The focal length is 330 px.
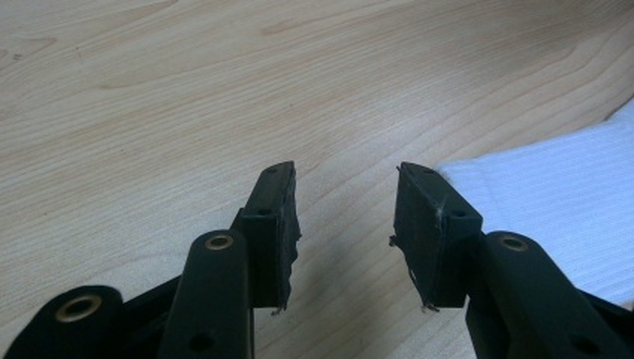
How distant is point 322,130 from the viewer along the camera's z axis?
6.18 inches

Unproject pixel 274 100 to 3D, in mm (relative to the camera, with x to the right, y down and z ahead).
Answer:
(-22, -40, 165)

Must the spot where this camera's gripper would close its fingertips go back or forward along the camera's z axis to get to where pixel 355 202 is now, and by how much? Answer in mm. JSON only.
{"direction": "forward", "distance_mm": 27}

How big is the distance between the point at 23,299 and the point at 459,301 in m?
0.155

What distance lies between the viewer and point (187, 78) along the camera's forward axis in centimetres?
17.2

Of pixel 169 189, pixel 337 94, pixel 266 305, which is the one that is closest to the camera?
pixel 266 305

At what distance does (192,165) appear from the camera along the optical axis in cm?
14.9

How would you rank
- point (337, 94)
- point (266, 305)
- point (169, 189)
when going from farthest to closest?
1. point (337, 94)
2. point (169, 189)
3. point (266, 305)

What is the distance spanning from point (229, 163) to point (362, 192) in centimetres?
6.2

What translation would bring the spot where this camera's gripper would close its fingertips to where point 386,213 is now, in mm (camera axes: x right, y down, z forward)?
(20, 7, 25)

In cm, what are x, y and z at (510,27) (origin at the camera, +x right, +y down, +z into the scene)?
(11.4, -8.9, 18.9)

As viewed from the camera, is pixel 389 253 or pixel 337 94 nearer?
pixel 389 253

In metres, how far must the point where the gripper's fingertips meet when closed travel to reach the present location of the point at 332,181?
0.032

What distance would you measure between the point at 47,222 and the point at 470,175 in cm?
18.4

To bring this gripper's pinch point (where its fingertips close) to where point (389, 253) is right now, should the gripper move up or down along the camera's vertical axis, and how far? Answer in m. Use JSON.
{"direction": "down", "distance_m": 0.022}

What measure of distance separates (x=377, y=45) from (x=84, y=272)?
178 mm

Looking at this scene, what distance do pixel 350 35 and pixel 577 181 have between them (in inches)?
5.32

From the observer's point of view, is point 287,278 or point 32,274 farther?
point 32,274

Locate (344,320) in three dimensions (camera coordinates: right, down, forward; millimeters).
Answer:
(10, 52, 120)

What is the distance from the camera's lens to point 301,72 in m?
0.174

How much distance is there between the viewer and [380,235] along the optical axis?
0.134m

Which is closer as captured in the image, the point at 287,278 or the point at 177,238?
the point at 287,278

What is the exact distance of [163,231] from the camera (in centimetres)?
13.5

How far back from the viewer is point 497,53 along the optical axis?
0.180 m

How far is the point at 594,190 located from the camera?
0.460 ft

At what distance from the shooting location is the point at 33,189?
144 millimetres

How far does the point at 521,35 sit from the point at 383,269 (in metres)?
0.162
